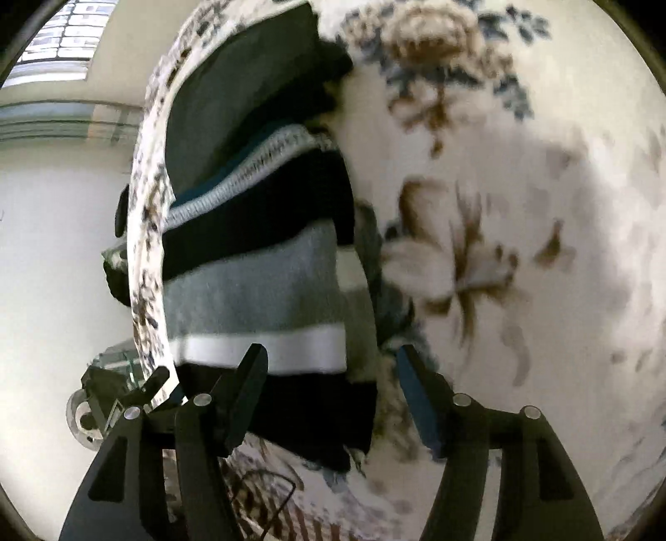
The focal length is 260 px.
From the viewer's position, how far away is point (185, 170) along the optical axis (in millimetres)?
316

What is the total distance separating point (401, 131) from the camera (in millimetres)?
186

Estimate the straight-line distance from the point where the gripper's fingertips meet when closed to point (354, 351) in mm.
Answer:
61

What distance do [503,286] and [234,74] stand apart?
399 mm

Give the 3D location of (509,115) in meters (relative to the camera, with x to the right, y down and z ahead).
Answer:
(0.132, -0.125, 0.130)

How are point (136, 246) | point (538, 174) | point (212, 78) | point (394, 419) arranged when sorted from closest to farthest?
point (538, 174) < point (394, 419) < point (212, 78) < point (136, 246)

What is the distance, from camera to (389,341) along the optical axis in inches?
8.15

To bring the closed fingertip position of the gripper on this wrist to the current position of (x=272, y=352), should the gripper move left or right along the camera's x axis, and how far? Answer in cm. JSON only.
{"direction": "left", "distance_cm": 5.2}

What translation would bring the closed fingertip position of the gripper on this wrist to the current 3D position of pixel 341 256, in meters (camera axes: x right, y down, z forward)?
(0.003, -0.055, 0.061)

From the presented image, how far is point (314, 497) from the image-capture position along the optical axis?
25.7 centimetres

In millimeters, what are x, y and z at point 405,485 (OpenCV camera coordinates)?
(71, 208, 192)

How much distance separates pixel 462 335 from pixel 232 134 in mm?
309

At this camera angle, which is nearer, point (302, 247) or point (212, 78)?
point (302, 247)

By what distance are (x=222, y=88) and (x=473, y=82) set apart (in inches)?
12.57

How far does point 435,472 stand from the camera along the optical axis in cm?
17.4

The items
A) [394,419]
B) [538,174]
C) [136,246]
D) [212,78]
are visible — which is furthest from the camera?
[136,246]

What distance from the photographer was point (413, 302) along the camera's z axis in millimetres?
195

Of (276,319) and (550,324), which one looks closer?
(550,324)

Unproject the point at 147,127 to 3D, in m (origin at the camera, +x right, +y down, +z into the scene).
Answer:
(-0.687, -0.559, 0.615)

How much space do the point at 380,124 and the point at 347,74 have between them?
0.08m

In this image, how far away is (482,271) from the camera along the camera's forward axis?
162 millimetres

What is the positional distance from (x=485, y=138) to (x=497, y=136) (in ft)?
0.03

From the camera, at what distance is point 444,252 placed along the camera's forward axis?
178mm

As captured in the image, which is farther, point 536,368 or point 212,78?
point 212,78

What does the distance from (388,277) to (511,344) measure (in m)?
0.11

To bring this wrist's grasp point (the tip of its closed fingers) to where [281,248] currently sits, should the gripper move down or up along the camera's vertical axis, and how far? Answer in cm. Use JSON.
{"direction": "up", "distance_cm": 6.1}

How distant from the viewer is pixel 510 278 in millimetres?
149
